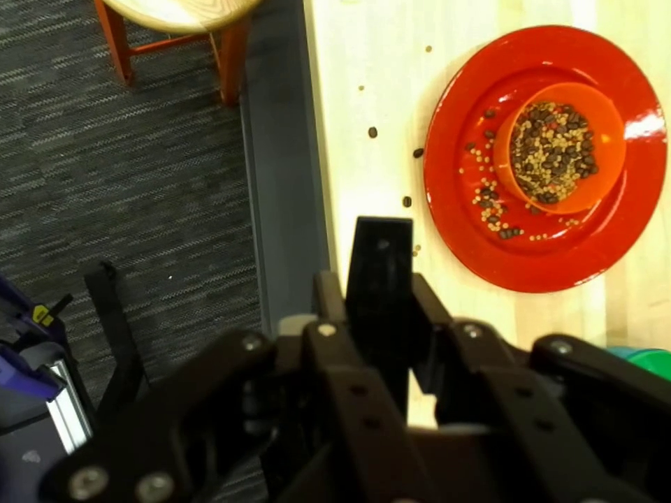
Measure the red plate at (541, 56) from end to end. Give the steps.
Physical size ≈ 25.8 cm
Edges: (531, 291), (559, 27)
Size in the image = √((559 − 531)² + (291 − 27)²) = 265 px
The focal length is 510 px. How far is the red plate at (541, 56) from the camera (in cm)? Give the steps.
Distance from the camera = focal length × physical size / size in the image = 510 × 25.8 / 265 = 49.7 cm
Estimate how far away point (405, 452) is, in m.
0.077
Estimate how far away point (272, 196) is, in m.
1.487
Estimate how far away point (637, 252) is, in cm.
55.7
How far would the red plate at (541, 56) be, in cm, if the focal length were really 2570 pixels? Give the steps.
Distance from the camera = focal length × physical size / size in the image = 2570 × 25.8 / 265 = 250.2 cm
